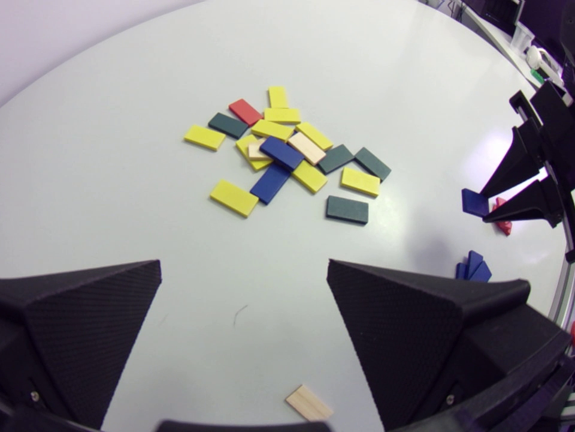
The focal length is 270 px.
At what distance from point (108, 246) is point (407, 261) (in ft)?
0.949

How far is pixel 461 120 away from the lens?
13.95 inches

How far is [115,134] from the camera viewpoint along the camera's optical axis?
270mm

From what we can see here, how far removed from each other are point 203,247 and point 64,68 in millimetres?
458

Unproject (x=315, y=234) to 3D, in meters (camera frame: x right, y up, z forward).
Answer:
(0.026, -0.017, 0.249)

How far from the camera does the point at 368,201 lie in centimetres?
26.9

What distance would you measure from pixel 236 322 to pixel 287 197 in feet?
0.407

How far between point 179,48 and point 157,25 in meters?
0.129

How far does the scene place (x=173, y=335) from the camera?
0.645ft

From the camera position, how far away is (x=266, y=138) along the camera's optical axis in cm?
28.0

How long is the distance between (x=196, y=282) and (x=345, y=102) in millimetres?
278

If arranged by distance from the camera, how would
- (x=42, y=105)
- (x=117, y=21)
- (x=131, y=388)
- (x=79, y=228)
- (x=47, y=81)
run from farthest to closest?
(x=117, y=21)
(x=47, y=81)
(x=42, y=105)
(x=79, y=228)
(x=131, y=388)

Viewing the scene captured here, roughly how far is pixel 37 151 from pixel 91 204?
0.155 metres

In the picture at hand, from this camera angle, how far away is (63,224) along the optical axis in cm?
21.6

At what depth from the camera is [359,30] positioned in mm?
432

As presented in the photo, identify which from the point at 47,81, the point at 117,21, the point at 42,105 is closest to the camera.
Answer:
the point at 42,105

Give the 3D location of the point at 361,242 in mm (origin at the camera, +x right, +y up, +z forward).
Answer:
(70, -25, 250)

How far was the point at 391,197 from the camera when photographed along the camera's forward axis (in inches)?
10.83

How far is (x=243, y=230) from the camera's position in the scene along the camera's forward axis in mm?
242

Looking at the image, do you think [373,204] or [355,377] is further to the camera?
[373,204]

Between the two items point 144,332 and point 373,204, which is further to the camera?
point 373,204

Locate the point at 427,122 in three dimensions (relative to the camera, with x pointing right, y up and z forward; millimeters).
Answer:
(204, 125, 335)

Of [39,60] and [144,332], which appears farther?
[39,60]
